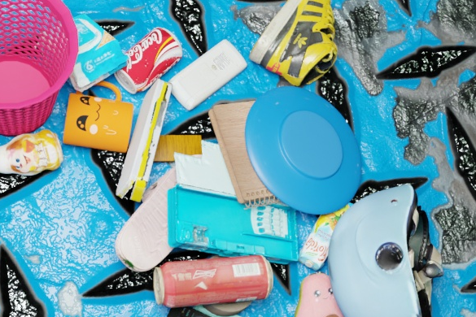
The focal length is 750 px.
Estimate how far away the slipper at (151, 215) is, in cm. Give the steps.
Opposite edges: (175, 171), (117, 255)
Physical span across the line of sight ≈ 15.7 cm
Apparent span = √((175 − 117)² + (255 − 171)²) = 102 px
Depth = focal length × physical span ÷ apparent span = 750 × 15.7 ÷ 102 = 115.4 cm
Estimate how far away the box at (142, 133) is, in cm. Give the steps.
Opposite edges: (163, 80), (128, 199)
Physical span across the line of sight ≈ 18.7 cm
Apparent span = √((163 − 128)² + (199 − 80)²) = 124 px
Depth = focal length × physical span ÷ apparent span = 750 × 18.7 ÷ 124 = 113.1 cm
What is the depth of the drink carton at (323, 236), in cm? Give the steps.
Opposite edges: (346, 204), (314, 270)
Physical span across the line of sight ≈ 11.9 cm
Apparent span = √((346 − 314)² + (270 − 204)²) = 73 px
Depth = focal length × physical span ÷ apparent span = 750 × 11.9 ÷ 73 = 122.3 cm
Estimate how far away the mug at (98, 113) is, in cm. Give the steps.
Opposite edges: (101, 81), (100, 150)
Physical span across the line of sight ≈ 10.6 cm
Apparent span = √((101 − 100)² + (150 − 81)²) = 69 px
Depth = focal length × physical span ÷ apparent span = 750 × 10.6 ÷ 69 = 115.2 cm
